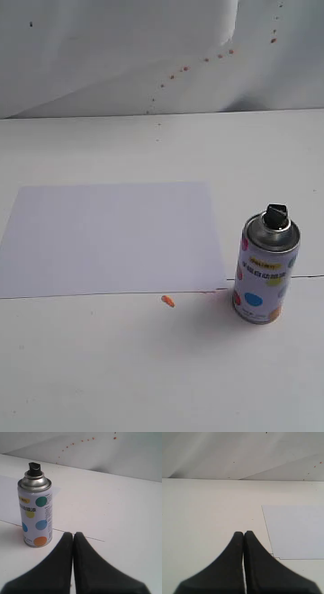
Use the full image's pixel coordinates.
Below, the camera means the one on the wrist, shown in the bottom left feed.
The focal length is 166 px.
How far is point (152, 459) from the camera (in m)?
0.626
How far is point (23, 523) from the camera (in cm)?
31.6
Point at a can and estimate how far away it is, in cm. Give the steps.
Pixel: (35, 514)
Edges: (19, 505), (52, 504)
Size in the image = sqrt((52 - 19)^2 + (505 - 504)^2) = 33 px
True size: about 5.8 cm
Distance = focal length * true size / size in the image = 166 * 5.8 / 33 = 29.2 cm
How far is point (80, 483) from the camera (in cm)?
60.8
